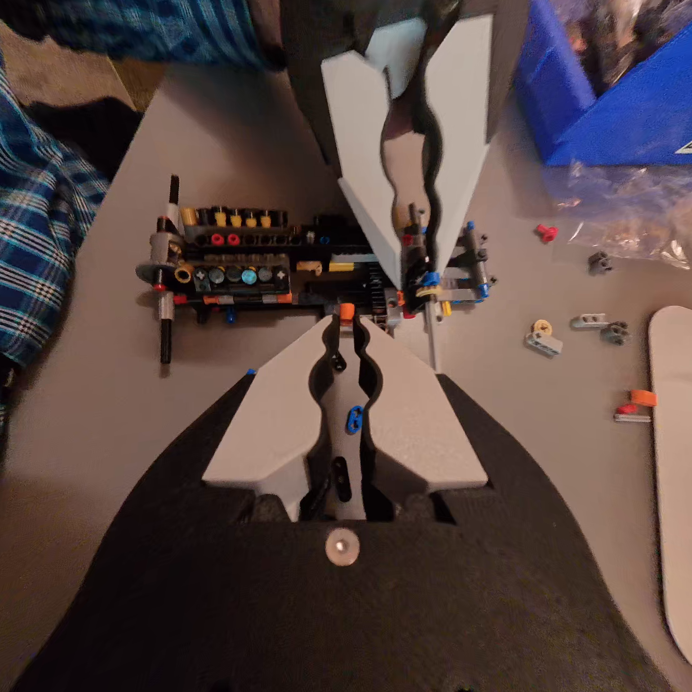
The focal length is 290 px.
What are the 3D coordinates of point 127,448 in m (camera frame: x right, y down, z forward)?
(-0.114, 0.053, 0.152)

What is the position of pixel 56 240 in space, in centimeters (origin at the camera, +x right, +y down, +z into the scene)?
(-15.4, -5.6, 15.5)

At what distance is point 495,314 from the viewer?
0.666 feet

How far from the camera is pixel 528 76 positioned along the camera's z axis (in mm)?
226

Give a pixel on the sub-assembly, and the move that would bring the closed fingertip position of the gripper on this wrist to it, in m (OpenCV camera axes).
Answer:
(460, 284), offset (0.077, -0.027, 0.045)

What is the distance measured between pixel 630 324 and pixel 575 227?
0.086 m

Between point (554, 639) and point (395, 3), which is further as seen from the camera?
point (395, 3)

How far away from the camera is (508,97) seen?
26.4 centimetres

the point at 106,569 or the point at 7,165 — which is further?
the point at 7,165

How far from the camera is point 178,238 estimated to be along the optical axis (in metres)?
0.165

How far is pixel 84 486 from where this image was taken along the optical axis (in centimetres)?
14.5

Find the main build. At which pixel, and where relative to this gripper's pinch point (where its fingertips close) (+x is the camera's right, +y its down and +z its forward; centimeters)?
(254, 262), offset (-5.0, -3.0, 0.4)

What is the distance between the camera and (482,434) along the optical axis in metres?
0.075

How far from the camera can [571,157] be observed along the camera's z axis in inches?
9.33

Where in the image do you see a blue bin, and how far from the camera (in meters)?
[617,112], 0.198 meters

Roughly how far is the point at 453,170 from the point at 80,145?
33.5 centimetres

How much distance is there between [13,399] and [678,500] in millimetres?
387

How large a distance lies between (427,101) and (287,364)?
0.122 meters

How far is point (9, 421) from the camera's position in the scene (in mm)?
148

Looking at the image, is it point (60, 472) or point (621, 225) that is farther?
point (621, 225)
